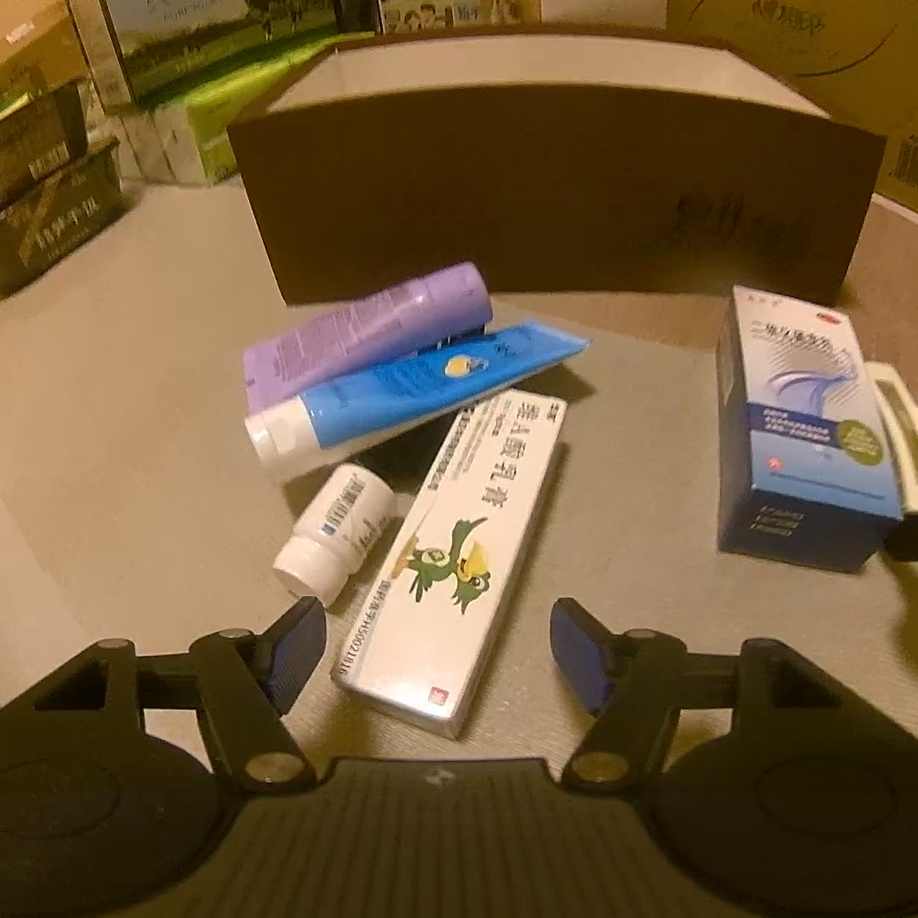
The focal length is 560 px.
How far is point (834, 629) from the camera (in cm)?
16.4
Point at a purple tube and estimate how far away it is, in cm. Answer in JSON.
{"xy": [426, 311], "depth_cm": 22.0}
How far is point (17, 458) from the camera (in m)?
0.26
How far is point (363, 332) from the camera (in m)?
0.22
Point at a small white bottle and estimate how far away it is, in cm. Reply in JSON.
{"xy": [347, 516], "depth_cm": 18.7}
